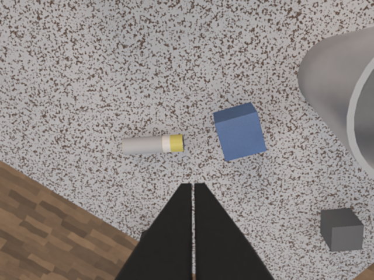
Straight-line distance, the battery at (153, 144) to the block at (240, 131): 7.1 centimetres.
The range from the camera to the block at (240, 131) is 21.0 centimetres.
The depth offset of the spot at (313, 275) relative to the spot at (348, 36) is 12.6 centimetres.
Of the spot at (193, 232) and the battery at (153, 144), nearest the camera position is the battery at (153, 144).
From the lens, the spot at (198, 43) is about 22.0 centimetres away.
The distance from the camera to the spot at (227, 127) is 21.0 centimetres.
